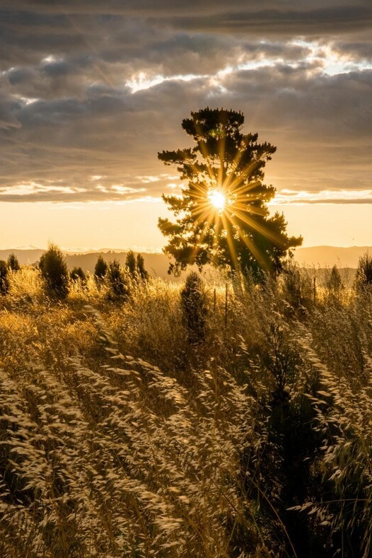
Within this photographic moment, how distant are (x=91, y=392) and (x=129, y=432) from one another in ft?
11.9

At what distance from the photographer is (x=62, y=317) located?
15.5 metres

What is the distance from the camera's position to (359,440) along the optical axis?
2.42 metres

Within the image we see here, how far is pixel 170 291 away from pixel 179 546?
12.9 metres

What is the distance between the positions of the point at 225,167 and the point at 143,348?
16.7 meters

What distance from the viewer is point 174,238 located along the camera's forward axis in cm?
2688

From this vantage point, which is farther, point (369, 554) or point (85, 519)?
point (85, 519)

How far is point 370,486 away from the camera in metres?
2.22

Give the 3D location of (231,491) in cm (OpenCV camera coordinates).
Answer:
(19, 89, 262)

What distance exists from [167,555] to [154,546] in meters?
0.17

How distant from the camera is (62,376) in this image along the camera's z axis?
292 inches

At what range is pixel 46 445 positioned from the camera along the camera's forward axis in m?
5.28

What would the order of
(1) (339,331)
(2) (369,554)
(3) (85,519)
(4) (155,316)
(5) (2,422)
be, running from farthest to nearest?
(4) (155,316), (1) (339,331), (5) (2,422), (3) (85,519), (2) (369,554)

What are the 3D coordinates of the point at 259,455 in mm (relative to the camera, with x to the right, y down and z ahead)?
(270, 649, 2331)

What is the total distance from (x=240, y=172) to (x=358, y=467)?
24.3 meters

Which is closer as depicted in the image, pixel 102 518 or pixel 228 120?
pixel 102 518

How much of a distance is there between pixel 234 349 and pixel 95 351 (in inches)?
88.6

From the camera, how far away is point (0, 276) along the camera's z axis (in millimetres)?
22953

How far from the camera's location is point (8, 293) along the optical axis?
780 inches

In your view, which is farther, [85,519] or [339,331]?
[339,331]

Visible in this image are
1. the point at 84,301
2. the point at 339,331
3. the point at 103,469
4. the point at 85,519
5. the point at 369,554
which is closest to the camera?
the point at 369,554

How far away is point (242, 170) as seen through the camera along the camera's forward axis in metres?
26.1

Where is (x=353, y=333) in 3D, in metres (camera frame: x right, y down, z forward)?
(2.30, 0.75, 8.77)
